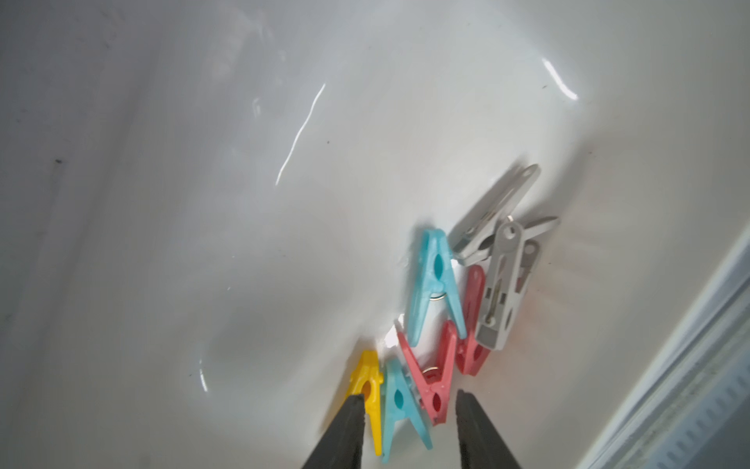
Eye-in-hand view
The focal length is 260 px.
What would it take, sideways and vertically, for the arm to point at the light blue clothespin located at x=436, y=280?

right by 23 mm, up by 14 mm

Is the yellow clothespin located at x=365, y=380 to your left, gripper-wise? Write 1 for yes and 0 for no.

1

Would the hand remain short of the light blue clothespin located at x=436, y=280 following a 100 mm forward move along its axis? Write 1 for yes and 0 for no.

0

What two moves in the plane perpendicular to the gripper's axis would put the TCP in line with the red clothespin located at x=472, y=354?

right by 45 mm, down by 28 mm

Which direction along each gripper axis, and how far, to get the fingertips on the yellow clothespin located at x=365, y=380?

left by 13 mm, down by 33 mm, forward by 31 mm

